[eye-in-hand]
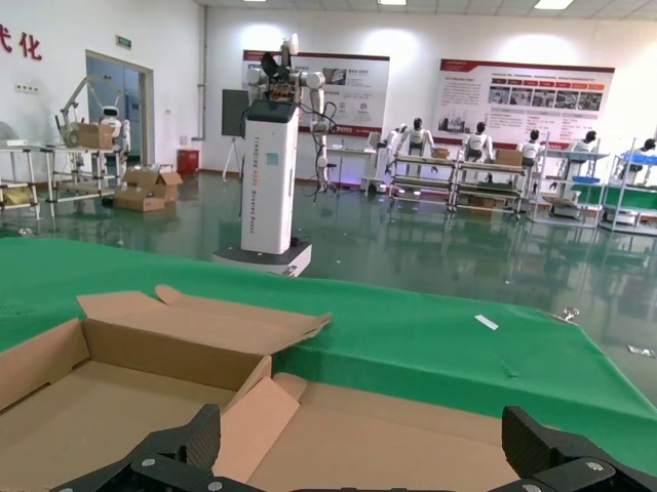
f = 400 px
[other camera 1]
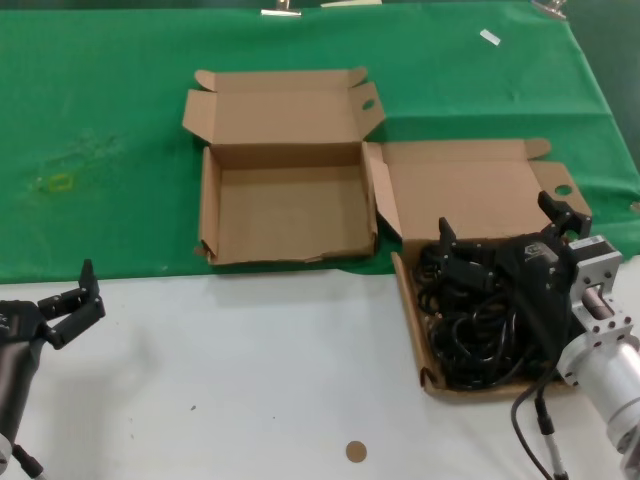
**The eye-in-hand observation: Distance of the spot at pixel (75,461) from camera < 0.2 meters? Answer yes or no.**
No.

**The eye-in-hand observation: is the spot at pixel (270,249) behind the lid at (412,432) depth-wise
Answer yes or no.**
Yes.

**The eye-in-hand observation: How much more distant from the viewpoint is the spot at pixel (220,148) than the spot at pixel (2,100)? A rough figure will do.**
About 2.6 meters.

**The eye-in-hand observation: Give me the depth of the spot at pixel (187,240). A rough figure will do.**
About 3.7 meters.

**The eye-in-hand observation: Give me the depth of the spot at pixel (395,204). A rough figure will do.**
About 5.8 meters.

